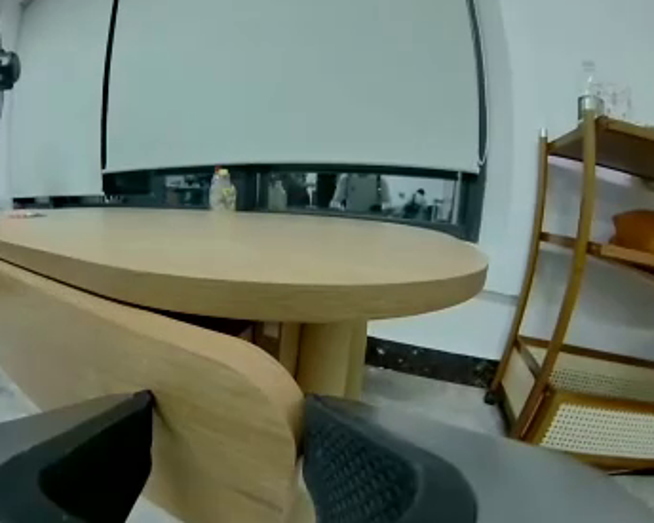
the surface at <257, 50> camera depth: 0.966 meters
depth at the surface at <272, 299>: 0.100 meters
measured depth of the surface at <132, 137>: 1.144 meters
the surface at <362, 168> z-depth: 1.034 meters
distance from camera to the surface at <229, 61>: 0.993 meters
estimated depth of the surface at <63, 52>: 1.136 meters
